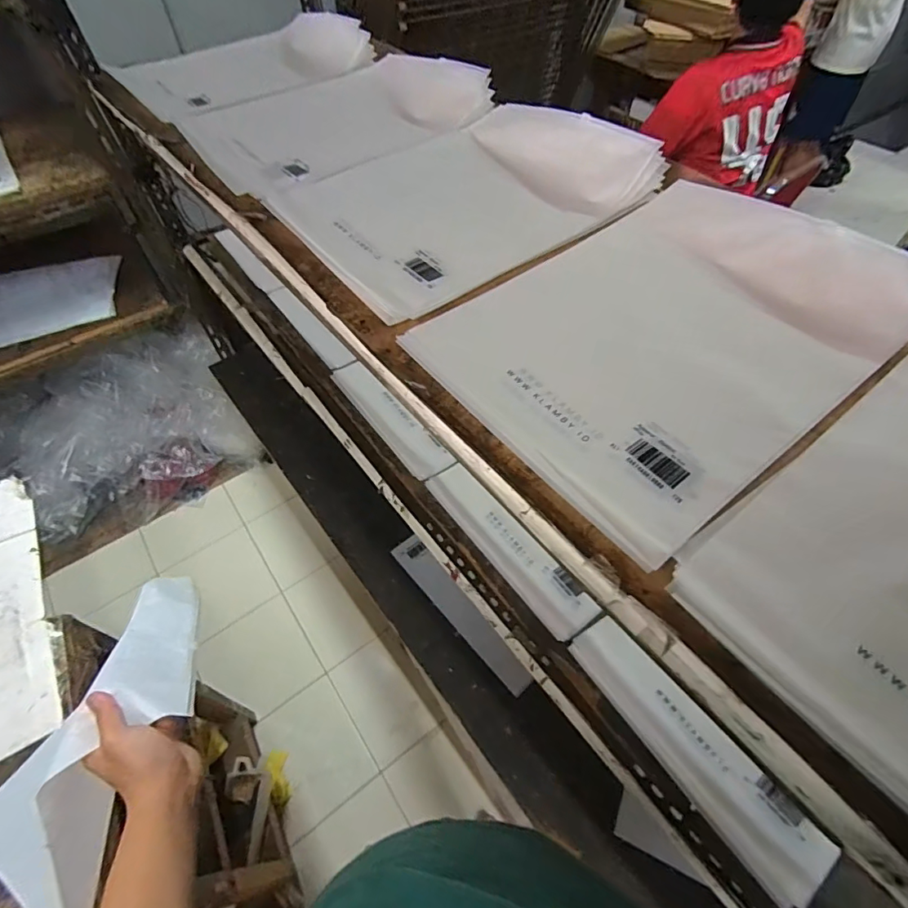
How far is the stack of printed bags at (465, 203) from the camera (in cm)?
60.6
